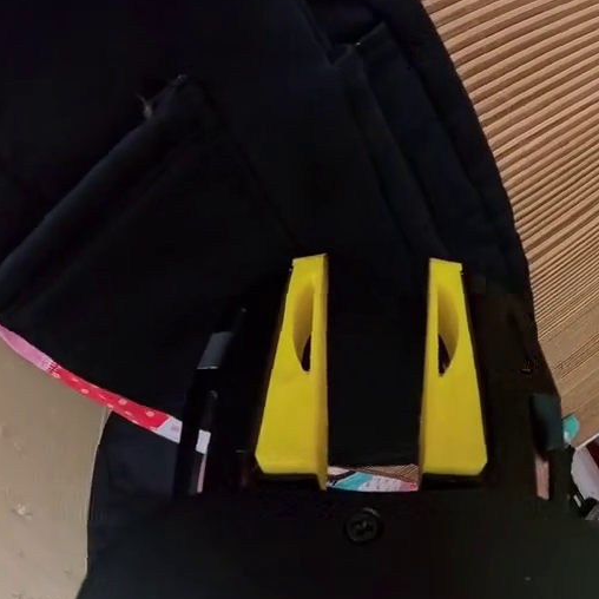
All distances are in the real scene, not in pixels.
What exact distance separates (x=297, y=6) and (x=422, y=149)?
0.080m

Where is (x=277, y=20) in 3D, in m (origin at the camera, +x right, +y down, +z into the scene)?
(-0.013, -0.096, 0.092)

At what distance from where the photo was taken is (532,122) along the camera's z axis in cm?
14.0

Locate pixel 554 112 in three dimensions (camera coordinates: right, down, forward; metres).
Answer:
(0.145, -0.110, 0.135)

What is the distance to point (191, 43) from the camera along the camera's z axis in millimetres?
94

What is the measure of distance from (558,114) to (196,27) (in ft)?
0.645

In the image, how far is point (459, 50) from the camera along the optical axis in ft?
0.376

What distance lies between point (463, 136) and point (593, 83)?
0.117 metres

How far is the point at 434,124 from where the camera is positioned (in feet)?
0.410

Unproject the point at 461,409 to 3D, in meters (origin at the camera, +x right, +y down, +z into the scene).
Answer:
(0.036, 0.026, 0.068)

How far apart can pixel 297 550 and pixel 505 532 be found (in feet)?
0.115

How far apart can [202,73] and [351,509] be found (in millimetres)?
132

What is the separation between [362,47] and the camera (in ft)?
0.341

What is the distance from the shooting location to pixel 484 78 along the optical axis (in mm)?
124

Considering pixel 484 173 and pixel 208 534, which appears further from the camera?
pixel 484 173

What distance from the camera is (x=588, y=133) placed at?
14.4 cm

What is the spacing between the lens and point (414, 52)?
0.106 meters

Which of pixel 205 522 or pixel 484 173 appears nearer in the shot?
pixel 205 522

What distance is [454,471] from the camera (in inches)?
2.33

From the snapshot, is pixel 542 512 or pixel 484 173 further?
pixel 484 173

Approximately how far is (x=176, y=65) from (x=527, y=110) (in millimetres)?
177
